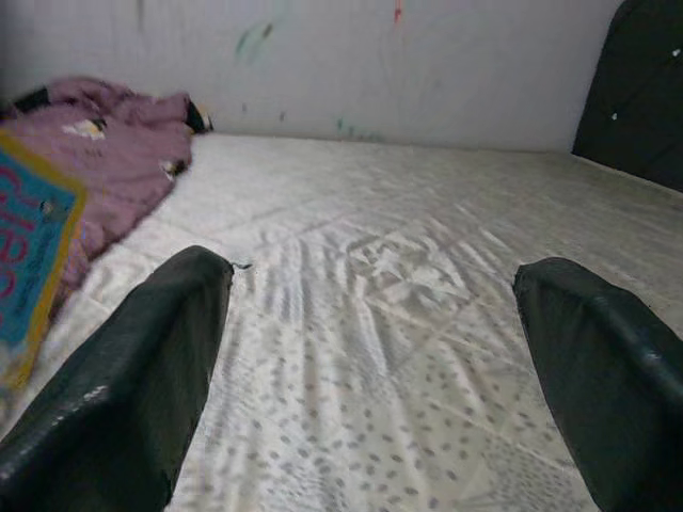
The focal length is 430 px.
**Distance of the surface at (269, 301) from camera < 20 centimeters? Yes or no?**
no

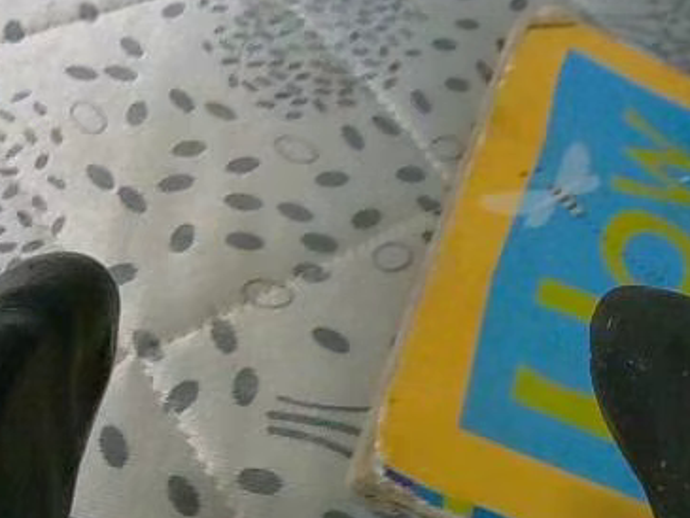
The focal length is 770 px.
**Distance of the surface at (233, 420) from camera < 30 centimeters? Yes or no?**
yes

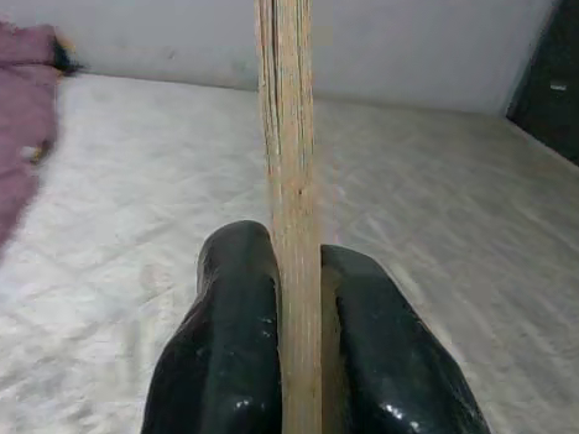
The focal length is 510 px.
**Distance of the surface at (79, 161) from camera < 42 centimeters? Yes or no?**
no

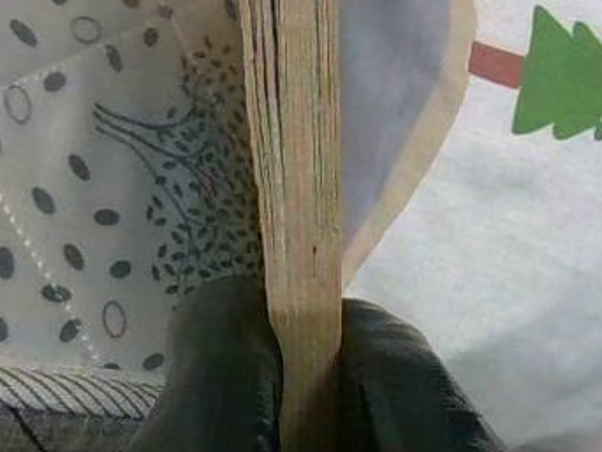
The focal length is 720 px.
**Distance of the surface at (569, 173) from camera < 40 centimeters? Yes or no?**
yes

